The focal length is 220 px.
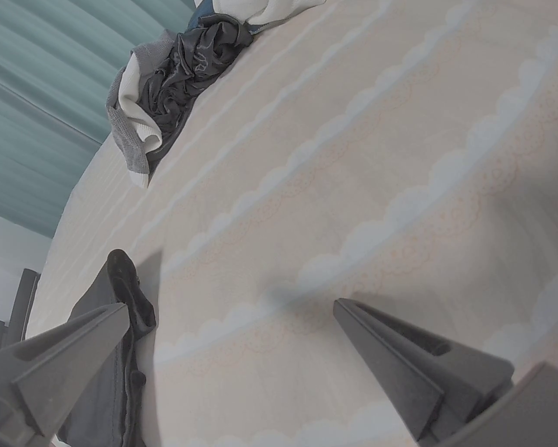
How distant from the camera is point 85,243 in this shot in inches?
16.44

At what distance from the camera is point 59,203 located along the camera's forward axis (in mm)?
1557

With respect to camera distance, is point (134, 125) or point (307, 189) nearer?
point (307, 189)

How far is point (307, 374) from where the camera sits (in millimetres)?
106

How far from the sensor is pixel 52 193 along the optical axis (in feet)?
4.730

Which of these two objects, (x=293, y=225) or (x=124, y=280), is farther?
(x=124, y=280)

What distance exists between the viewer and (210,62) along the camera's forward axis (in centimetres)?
26.8

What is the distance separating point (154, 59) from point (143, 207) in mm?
248

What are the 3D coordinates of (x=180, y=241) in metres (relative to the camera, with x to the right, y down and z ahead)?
(-0.094, 0.019, 0.204)

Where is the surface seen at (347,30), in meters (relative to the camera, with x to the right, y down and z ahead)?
(0.079, -0.185, 0.177)

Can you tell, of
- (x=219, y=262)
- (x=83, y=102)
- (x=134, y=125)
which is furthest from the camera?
(x=83, y=102)

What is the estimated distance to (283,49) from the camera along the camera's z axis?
23.1 centimetres

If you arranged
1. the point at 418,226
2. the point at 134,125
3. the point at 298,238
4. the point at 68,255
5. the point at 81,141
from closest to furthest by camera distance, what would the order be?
1. the point at 418,226
2. the point at 298,238
3. the point at 134,125
4. the point at 68,255
5. the point at 81,141

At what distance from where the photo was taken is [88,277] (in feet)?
1.072

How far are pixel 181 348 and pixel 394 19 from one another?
1.073 feet

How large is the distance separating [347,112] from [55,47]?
1.787 metres

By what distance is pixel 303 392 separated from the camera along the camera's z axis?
4.05 inches

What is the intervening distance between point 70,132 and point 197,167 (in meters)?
1.827

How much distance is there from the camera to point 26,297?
4.496ft

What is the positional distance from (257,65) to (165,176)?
196mm

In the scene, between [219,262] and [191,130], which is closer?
[219,262]

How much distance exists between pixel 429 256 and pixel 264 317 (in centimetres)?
9.3

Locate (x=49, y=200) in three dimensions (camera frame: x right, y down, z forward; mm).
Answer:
(-2210, -158, 1472)
